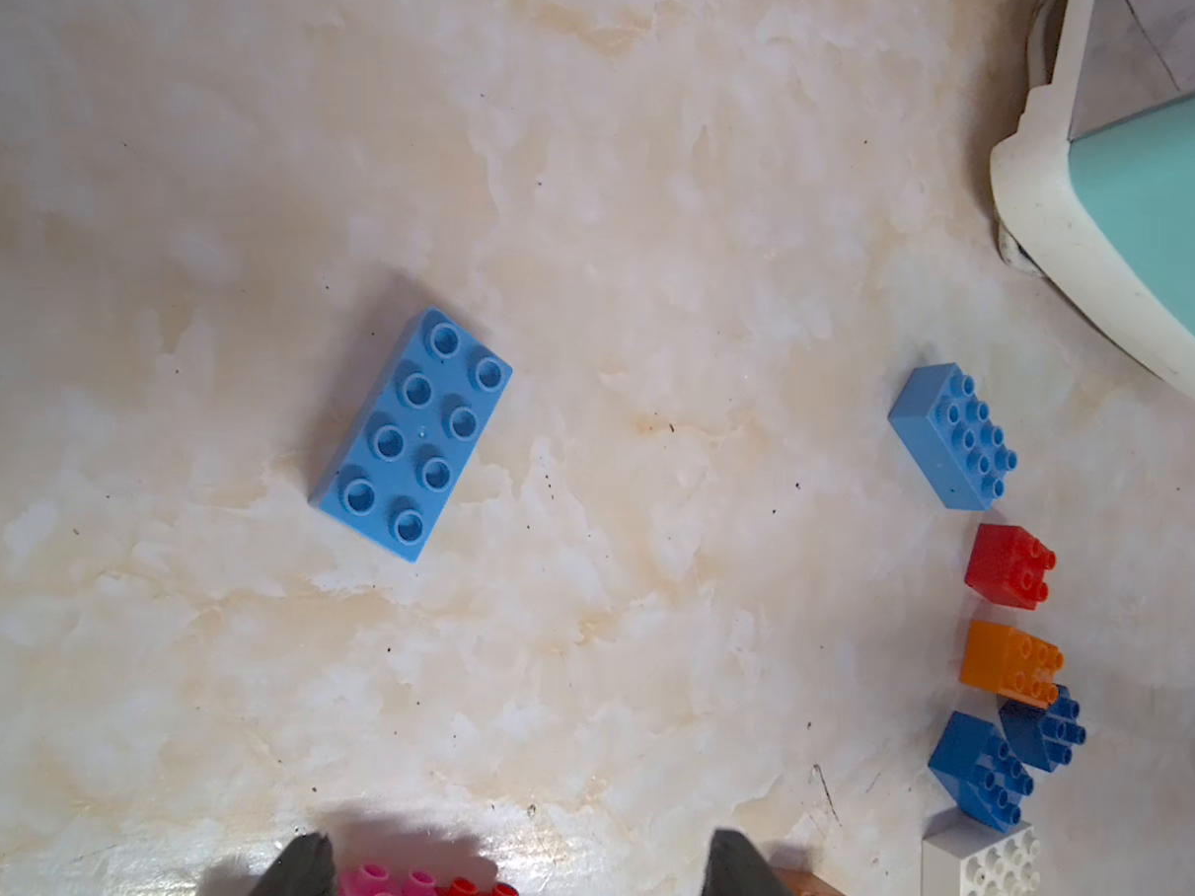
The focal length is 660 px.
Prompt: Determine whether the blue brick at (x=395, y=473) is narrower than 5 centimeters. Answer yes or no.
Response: yes

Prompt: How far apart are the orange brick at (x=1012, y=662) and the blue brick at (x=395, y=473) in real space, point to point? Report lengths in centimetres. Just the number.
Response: 32.6

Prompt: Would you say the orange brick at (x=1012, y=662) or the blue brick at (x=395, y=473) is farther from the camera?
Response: orange brick

